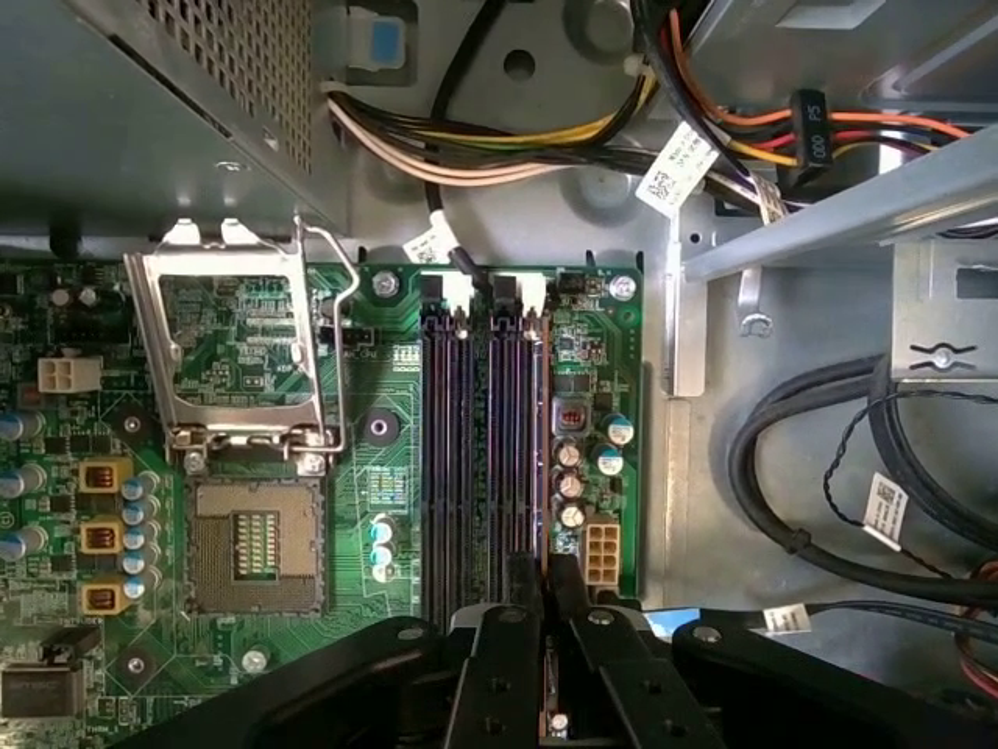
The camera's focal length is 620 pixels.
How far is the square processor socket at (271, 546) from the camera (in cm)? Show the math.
Real size ≈ 4.0 cm
Edges: (189, 546), (322, 546)
Size in pixels = 322 - 189 = 133 px
Distance = focal length × real size / size in pixels = 620 × 4.0 / 133 = 18.6 cm
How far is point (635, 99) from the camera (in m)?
0.17
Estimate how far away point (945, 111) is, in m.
0.18
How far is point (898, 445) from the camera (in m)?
0.18
